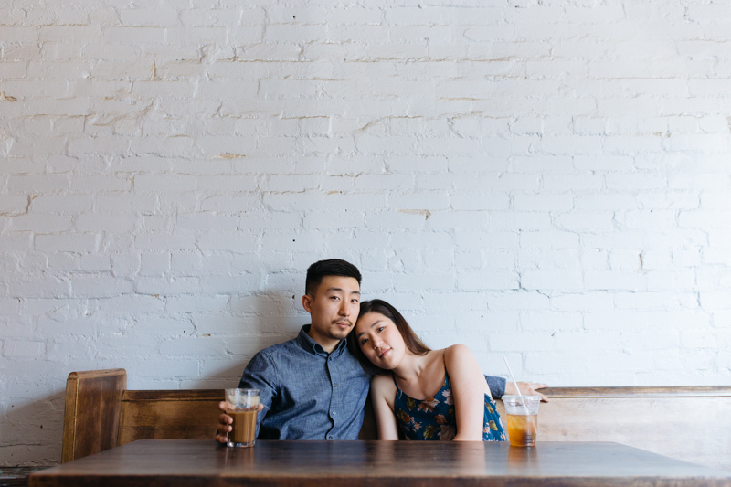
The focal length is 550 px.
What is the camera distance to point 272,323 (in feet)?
6.13

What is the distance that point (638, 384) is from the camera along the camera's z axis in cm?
189

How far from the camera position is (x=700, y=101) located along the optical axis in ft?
6.63

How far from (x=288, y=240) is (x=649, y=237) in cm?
129

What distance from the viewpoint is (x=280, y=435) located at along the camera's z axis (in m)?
1.59

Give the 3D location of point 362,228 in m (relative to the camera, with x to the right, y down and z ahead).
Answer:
(-0.01, -0.05, 1.92)

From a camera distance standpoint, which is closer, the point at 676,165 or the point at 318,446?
the point at 318,446

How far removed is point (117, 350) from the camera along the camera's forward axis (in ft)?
6.04

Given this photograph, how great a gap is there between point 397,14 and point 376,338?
1.20 meters

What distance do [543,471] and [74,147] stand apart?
1799mm

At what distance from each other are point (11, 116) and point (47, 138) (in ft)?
0.51

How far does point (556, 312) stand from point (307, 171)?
1.01m

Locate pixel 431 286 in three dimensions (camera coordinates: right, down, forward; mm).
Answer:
(231, 150, 1907)

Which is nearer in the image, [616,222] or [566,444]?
[566,444]

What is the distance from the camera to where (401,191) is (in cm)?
194

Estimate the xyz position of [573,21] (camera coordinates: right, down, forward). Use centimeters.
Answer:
(78, -83, 205)

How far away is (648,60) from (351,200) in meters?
1.23

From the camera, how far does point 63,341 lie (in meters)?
1.83

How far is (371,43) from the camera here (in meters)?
2.00

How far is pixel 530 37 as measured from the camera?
2.04 m
